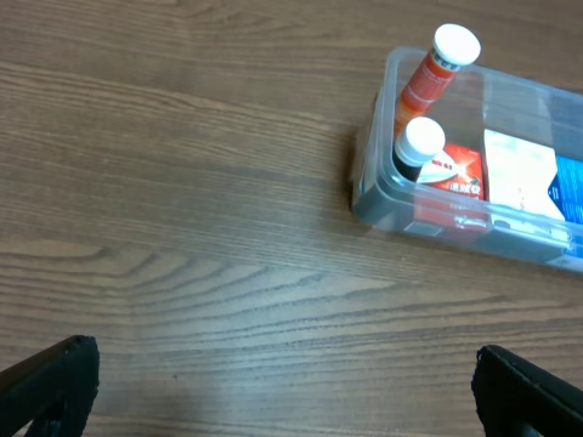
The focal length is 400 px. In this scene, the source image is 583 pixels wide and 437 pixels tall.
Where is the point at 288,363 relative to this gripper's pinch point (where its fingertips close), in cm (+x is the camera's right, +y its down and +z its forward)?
(0.0, 8.1, 21.8)

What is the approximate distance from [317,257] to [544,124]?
253 millimetres

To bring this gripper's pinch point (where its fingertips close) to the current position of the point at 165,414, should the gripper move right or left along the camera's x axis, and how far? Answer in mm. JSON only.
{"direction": "left", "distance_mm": 88}

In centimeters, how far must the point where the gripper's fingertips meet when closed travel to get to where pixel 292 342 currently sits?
23.4

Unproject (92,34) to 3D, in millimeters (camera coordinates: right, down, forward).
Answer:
(-196, -181, 383)

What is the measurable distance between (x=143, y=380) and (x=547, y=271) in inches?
15.26

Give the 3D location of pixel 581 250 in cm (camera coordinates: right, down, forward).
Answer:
(24.3, 2.7, 33.2)

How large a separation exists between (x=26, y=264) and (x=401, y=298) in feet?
1.015

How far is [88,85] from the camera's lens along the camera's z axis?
1.188 ft

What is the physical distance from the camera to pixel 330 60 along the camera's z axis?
0.436 m

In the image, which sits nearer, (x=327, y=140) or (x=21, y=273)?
(x=21, y=273)

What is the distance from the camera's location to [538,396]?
0.238ft

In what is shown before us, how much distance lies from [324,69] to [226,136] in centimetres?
14.0

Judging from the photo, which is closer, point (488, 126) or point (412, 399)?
point (412, 399)

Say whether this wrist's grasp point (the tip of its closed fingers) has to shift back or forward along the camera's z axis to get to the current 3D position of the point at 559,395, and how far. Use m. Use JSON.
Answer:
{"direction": "back", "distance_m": 0.026}

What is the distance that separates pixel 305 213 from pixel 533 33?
1.407 feet

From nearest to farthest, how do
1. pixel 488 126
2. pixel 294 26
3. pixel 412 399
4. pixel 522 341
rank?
pixel 412 399 → pixel 522 341 → pixel 488 126 → pixel 294 26

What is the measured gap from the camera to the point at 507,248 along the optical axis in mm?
359

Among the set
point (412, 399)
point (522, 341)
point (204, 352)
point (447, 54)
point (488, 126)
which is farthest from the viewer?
point (488, 126)

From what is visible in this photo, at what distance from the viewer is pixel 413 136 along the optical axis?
27.5cm

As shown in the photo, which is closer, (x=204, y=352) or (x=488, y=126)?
(x=204, y=352)

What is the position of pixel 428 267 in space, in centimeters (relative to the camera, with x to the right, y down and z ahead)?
(12.7, 4.6, 37.0)

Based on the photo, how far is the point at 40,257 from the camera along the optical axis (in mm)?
301

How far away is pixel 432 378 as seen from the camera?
0.334m

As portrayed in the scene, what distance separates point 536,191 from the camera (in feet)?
1.239

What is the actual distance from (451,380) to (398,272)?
10.0 centimetres

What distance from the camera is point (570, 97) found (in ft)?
1.142
